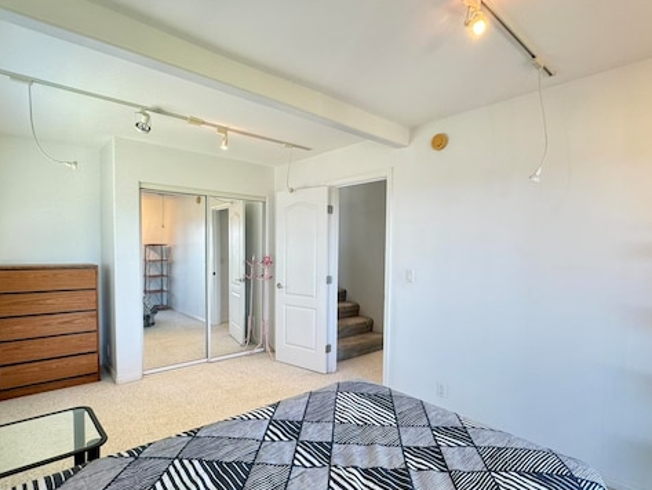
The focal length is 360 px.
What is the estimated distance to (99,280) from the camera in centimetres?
411

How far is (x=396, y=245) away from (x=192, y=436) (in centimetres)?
232

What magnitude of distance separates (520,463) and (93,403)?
3.40m

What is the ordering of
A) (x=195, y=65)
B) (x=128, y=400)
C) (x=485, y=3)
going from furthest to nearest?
(x=128, y=400), (x=195, y=65), (x=485, y=3)

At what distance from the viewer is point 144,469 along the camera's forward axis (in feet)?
3.99

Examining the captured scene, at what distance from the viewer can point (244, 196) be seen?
4628 mm

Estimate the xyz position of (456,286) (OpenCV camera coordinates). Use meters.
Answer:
(1.04, 0.34, 2.84)

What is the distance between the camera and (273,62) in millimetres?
2121

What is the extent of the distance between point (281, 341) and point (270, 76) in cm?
309

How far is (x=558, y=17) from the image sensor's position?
171 centimetres

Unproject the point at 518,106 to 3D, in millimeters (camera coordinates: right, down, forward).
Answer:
(1333, -938, 2542)

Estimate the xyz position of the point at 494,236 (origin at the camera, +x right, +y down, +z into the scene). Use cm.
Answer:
(123, -5, 264)

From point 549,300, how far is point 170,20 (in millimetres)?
2686

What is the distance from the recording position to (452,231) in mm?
2883

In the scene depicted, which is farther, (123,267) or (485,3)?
(123,267)

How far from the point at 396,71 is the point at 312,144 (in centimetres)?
167

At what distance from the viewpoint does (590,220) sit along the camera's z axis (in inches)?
86.7

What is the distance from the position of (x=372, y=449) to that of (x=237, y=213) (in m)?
3.99

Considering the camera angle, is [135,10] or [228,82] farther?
[228,82]

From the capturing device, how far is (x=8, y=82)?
2428 mm

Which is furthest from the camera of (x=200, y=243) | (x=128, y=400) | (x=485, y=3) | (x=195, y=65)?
(x=200, y=243)

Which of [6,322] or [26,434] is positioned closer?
[26,434]

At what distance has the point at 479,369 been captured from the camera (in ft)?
8.75
